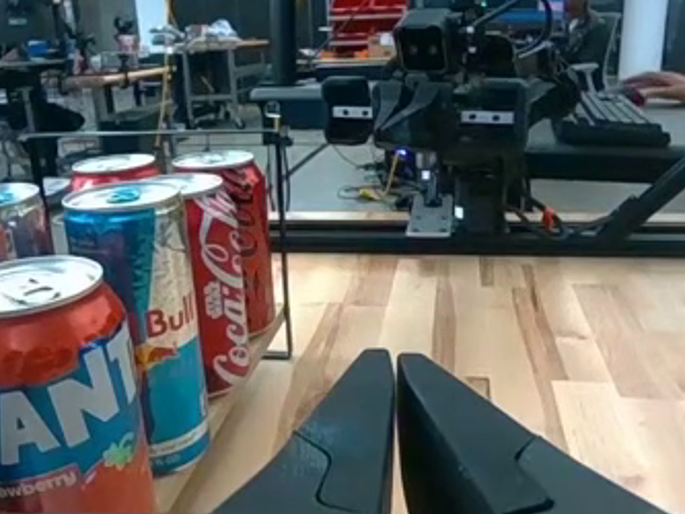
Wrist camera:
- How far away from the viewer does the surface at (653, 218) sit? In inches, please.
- Its depth is about 30.6 inches.
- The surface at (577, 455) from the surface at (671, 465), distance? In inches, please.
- ~2.1 inches
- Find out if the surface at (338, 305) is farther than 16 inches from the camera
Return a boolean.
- True
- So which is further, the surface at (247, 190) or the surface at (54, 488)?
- The surface at (247, 190) is the farther one.
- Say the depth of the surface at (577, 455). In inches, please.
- Depth: 15.7 inches.
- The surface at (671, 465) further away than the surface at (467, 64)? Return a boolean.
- False
